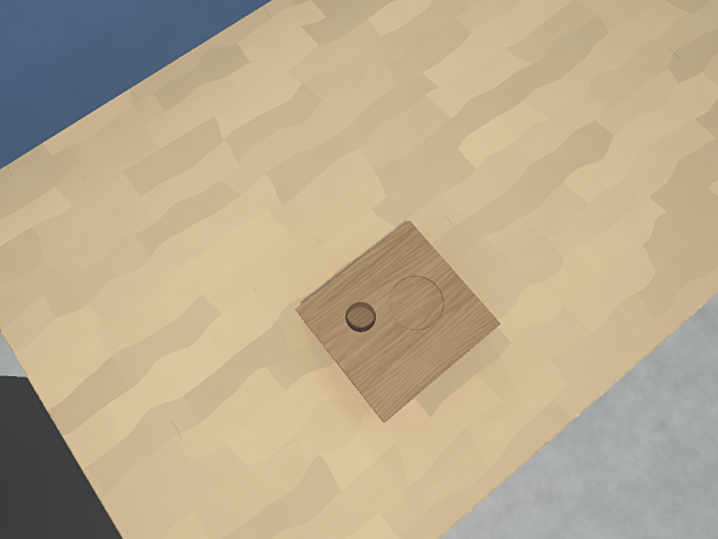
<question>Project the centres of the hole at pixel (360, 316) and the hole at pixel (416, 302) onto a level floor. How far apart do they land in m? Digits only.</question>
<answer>0.05</answer>
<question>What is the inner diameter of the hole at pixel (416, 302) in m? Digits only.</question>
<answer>0.04</answer>
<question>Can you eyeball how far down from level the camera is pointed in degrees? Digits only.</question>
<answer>75</answer>
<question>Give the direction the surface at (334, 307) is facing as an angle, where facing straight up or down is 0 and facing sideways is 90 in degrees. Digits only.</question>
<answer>0</answer>
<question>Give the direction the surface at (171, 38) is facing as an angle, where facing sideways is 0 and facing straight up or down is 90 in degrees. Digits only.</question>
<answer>0</answer>
